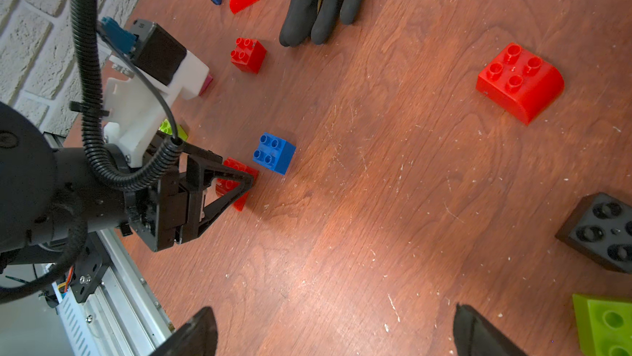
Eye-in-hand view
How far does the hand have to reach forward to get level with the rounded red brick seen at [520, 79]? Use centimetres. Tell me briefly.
12.3 cm.
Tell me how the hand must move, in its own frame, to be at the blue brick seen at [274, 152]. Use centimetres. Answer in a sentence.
Move 6.6 cm to the left, 0.1 cm up and 17.1 cm forward.
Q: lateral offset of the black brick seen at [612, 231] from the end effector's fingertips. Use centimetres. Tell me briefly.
15.7 cm to the right, roughly.
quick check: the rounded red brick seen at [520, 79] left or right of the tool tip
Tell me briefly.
My answer: right.
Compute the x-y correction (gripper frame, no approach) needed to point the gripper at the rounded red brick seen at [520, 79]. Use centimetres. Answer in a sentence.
The alignment correction needed for the rounded red brick seen at [520, 79] in the tool frame is 12.8 cm to the right and 7.0 cm up.
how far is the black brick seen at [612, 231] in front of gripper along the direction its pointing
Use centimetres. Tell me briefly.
5.2 cm or so.
